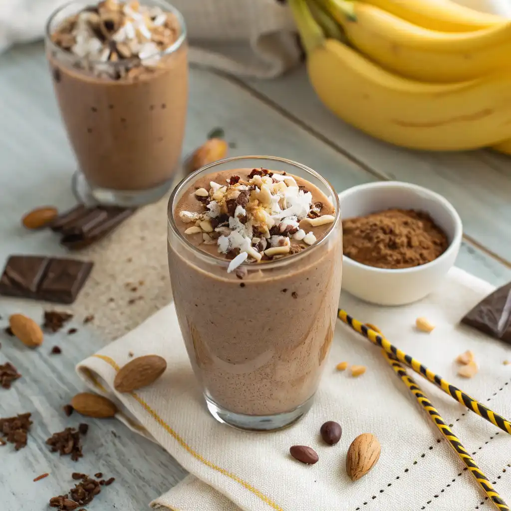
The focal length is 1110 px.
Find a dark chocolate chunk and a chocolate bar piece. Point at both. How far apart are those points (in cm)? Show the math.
Dark chocolate chunk: pixel (97, 229), depth ≈ 61.4 cm
Chocolate bar piece: pixel (88, 224), depth ≈ 61.2 cm
Difference in the image plane ≈ 0.5 cm
Depth difference = 61.4 − 61.2 = 0.2 cm
Straight-line distance = √(difference in the image plane² + depth difference²) = √(0.5² + 0.2²) = 0.5 cm
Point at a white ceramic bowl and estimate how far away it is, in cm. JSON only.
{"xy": [407, 277], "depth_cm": 53.3}
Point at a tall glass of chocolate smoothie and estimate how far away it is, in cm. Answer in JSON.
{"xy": [256, 284], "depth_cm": 44.7}
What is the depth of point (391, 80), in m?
0.642
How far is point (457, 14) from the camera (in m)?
0.643
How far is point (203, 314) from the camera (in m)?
0.467
